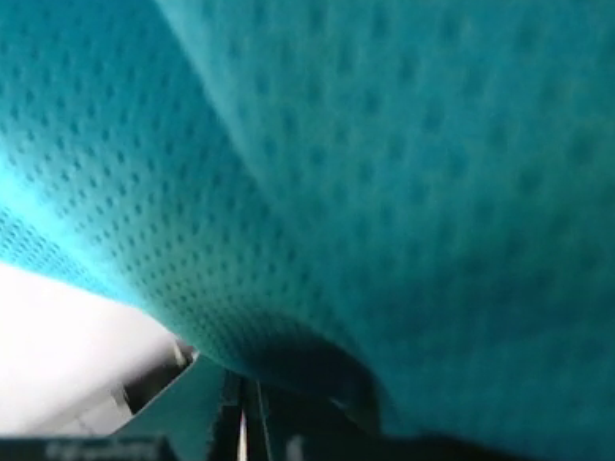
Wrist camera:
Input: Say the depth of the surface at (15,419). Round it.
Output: Around 85 cm
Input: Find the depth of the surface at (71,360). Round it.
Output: Around 86 cm
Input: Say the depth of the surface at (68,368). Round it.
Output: Around 86 cm
